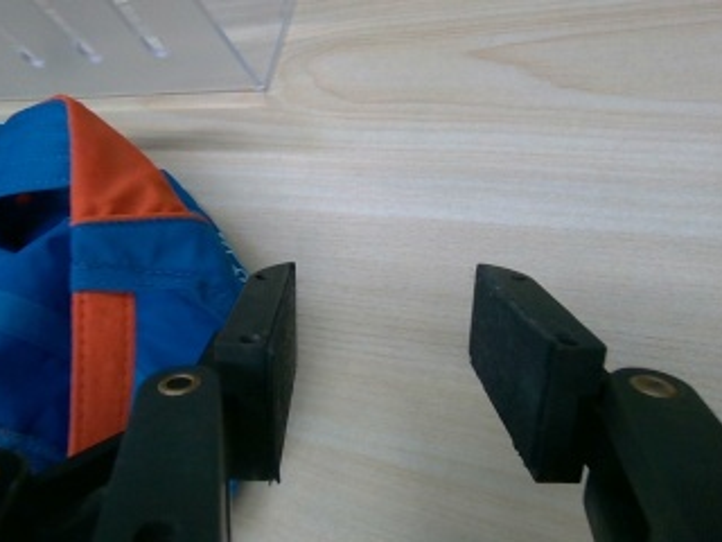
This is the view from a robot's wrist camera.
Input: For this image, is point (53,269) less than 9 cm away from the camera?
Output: no
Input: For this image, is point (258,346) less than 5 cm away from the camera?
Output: no
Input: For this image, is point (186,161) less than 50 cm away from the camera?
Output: yes
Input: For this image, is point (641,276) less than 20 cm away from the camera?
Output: yes
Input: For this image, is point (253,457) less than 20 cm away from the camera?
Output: yes
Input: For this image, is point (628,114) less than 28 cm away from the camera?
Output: yes
